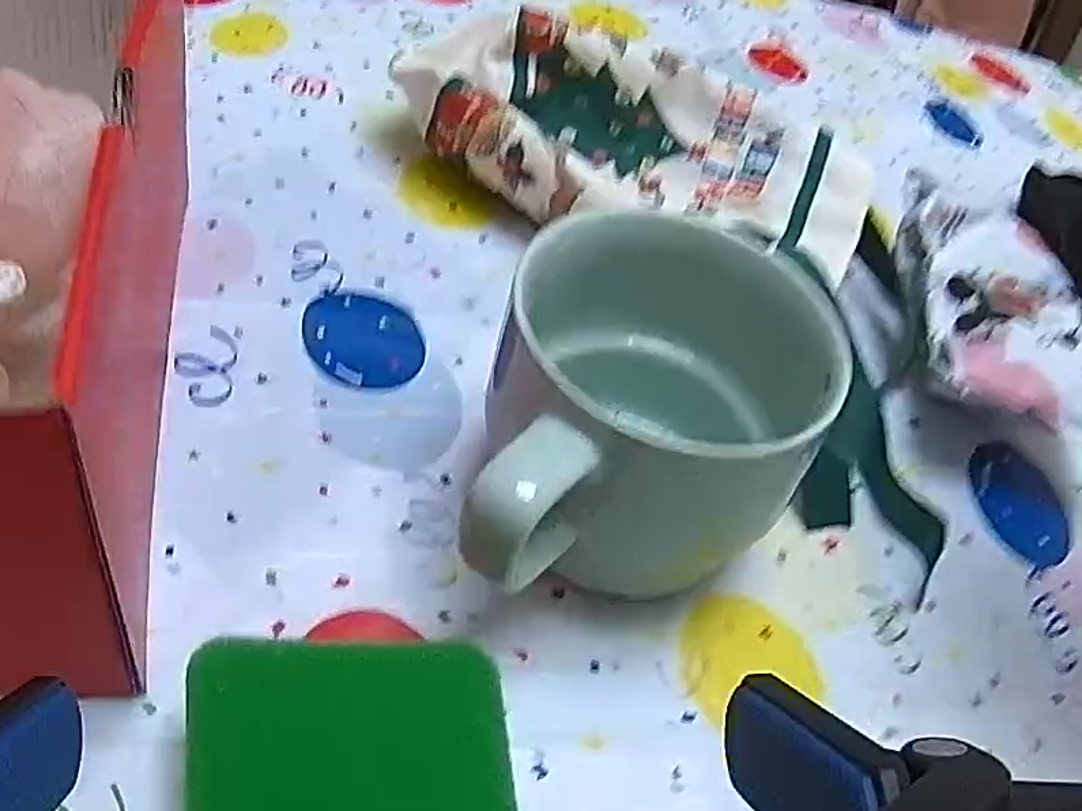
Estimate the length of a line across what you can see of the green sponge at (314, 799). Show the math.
Actual size ~ 6.8 cm
Edges: (183, 807), (515, 789)
Size in the image = sqrt((515 - 183)**2 + (807 - 789)**2) = 332 px
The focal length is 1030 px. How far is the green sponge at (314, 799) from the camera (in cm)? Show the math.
Depth = focal length * actual size / size in the image = 1030 * 6.8 / 332 = 21.1 cm
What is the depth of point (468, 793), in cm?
20.1
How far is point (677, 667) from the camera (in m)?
0.263
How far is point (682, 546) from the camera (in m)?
0.241
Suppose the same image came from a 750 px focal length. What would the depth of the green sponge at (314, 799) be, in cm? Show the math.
Depth = focal length * actual size / size in the image = 750 * 6.8 / 332 = 15.4 cm
